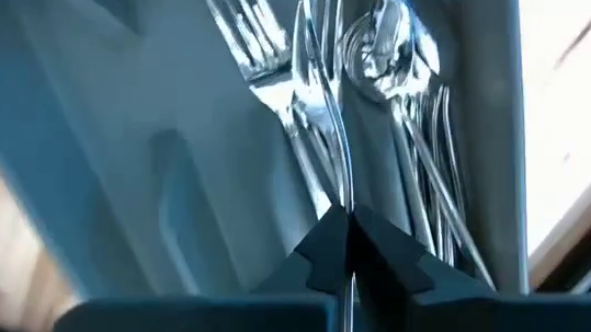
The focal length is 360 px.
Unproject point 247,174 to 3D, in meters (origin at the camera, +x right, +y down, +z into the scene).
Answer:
(-0.028, 0.005, 0.216)

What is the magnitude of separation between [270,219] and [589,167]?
0.198m

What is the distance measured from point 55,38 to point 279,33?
0.120 m

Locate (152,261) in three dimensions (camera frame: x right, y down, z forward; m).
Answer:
(-0.094, 0.063, 0.242)

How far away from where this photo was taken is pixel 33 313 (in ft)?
0.868

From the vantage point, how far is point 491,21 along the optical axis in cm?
16.5

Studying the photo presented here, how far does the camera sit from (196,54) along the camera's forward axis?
0.638 feet

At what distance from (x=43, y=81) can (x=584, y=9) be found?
29.1 cm

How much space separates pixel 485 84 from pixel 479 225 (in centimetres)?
8.1

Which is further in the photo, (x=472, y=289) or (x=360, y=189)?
(x=360, y=189)

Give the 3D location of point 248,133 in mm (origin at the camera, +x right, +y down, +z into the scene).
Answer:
(-27, -19, 207)

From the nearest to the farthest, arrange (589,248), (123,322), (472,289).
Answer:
(123,322) → (472,289) → (589,248)

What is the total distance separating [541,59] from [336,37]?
4.49 inches

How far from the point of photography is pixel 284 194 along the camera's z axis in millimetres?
217

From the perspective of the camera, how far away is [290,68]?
188 millimetres

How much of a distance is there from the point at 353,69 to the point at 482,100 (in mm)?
69

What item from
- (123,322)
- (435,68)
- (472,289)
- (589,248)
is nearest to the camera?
(123,322)

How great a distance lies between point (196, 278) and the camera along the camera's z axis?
0.745 ft

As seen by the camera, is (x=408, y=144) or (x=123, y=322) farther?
(x=408, y=144)

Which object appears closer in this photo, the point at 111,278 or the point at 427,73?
the point at 427,73

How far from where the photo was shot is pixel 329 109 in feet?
0.624

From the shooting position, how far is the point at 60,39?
0.643 feet

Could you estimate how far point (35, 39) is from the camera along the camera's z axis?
196mm
